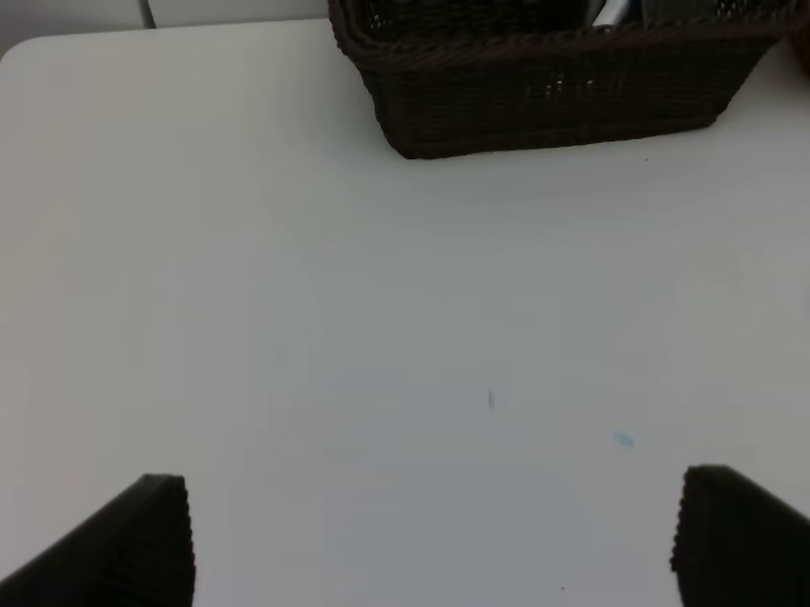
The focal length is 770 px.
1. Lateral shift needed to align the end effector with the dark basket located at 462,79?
Close to 0.030 meters right.
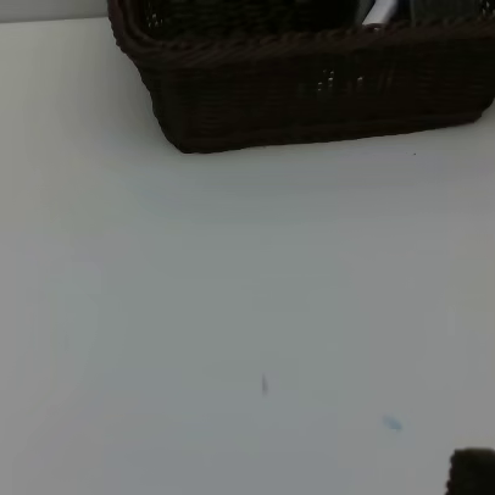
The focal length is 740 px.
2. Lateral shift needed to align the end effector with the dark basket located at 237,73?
Close to 0.029 meters right.
